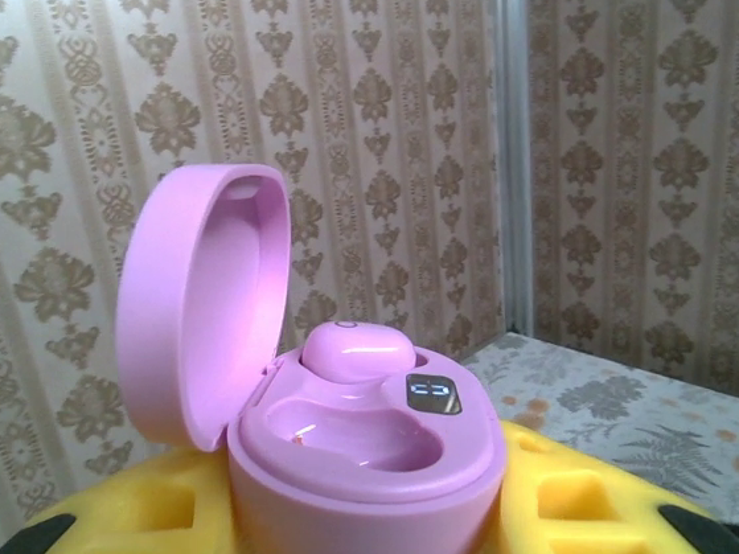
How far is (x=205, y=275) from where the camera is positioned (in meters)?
0.081

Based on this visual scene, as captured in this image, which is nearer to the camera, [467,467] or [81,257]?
[467,467]

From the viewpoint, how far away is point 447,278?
2.803 feet

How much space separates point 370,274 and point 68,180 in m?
0.403

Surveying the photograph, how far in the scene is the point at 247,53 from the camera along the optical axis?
0.563 m

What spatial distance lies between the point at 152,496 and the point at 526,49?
0.897m

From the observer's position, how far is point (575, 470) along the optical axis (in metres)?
0.071

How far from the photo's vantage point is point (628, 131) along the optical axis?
746mm

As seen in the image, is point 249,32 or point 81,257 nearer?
point 81,257

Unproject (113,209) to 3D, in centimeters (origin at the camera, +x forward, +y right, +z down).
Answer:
(50.1, -25.5, -6.7)

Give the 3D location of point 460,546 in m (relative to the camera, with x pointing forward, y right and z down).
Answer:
(0.063, 0.011, 0.033)

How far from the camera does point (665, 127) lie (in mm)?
707

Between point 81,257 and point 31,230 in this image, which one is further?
point 81,257

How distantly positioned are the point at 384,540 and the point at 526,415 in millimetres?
690

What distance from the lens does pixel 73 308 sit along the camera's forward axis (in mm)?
493

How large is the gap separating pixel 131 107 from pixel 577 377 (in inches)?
27.00

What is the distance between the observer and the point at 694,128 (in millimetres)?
683
